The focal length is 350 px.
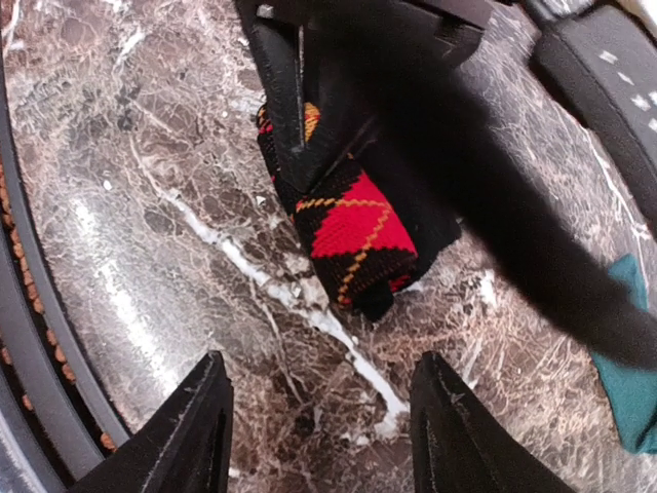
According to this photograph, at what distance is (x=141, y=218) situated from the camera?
0.137m

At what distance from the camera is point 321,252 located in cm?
11.7

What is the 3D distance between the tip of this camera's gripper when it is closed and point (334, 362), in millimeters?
60

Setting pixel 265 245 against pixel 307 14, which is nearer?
pixel 307 14

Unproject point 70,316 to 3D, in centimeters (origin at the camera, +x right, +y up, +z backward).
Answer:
(-10.5, -2.9, -12.2)

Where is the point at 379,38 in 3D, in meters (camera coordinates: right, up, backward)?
(0.014, 0.046, -0.068)

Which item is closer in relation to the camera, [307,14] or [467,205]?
[307,14]

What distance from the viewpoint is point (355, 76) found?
0.080 metres

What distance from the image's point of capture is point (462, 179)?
170 millimetres

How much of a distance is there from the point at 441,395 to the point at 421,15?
7.8 centimetres

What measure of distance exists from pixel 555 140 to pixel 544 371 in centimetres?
15.1

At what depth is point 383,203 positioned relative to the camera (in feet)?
0.391

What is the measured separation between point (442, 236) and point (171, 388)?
0.126 m

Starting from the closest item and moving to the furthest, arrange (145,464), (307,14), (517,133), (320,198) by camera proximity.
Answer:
1. (145,464)
2. (307,14)
3. (320,198)
4. (517,133)

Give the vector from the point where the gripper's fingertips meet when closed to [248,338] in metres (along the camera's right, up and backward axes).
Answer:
(-0.029, -0.006, -0.054)

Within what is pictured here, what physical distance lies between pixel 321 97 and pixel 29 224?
144 millimetres

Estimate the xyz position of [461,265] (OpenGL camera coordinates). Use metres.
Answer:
(0.068, -0.009, -0.158)

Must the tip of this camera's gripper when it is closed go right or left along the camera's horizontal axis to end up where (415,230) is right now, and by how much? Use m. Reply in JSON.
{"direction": "right", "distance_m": 0.038}

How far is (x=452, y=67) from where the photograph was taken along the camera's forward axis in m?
0.093

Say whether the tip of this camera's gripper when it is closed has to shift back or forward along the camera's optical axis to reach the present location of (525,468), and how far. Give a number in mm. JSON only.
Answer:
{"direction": "back", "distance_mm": 42}

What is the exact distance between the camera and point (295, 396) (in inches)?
5.20

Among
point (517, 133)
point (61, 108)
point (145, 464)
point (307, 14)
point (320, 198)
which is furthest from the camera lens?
point (517, 133)

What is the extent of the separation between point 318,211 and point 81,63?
0.166m

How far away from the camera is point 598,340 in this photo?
0.537ft

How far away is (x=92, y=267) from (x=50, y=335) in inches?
1.46

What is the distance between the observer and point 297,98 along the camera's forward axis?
0.374ft
